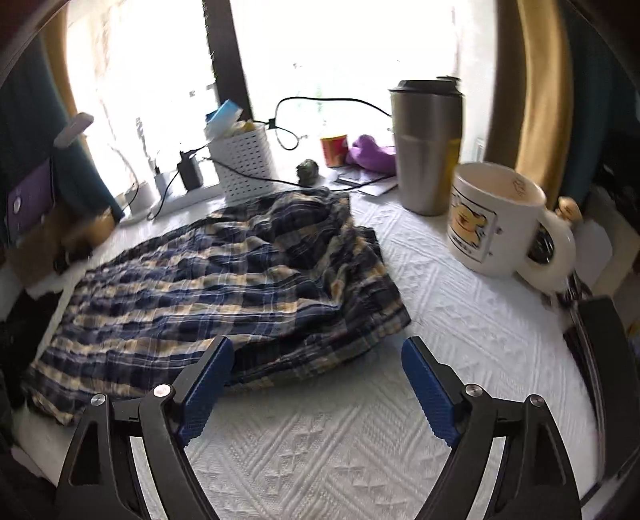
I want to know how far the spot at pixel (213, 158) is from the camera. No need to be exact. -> 34 centimeters or so.
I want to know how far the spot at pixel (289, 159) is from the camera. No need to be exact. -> About 49 centimeters.
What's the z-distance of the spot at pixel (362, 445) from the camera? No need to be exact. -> Maybe 10 centimeters.
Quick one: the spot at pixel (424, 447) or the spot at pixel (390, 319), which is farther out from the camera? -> Looks like the spot at pixel (390, 319).
